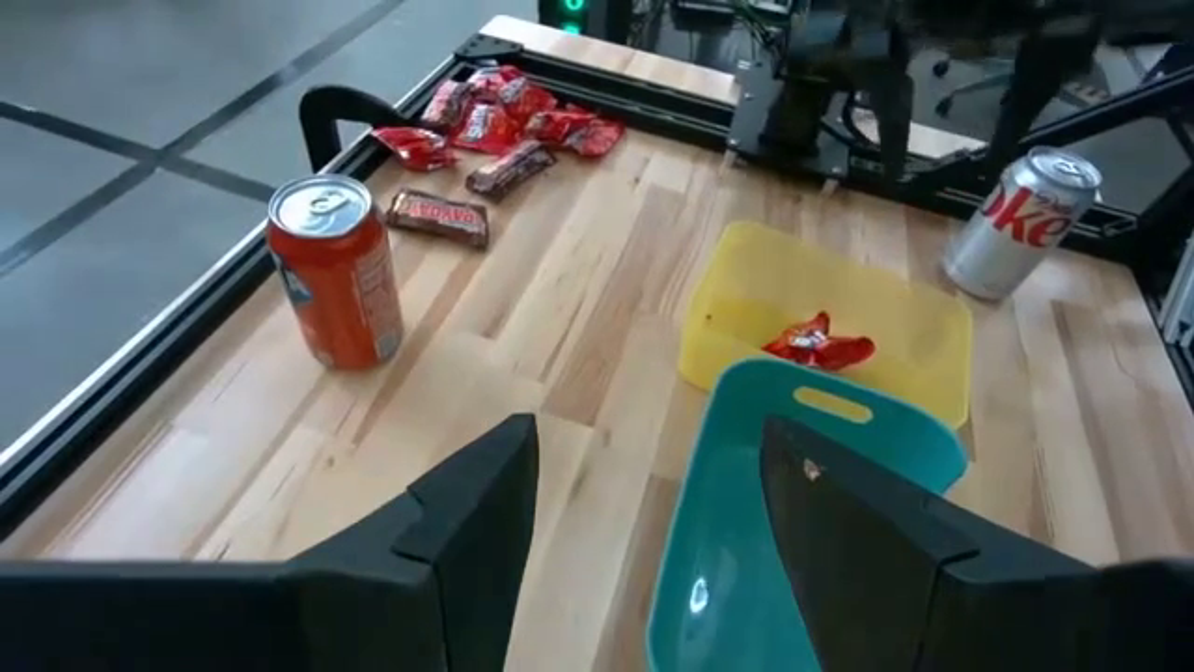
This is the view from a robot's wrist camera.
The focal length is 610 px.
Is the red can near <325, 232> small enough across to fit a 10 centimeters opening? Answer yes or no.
yes

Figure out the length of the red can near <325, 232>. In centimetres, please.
12.7

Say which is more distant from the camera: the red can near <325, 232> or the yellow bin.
yellow bin

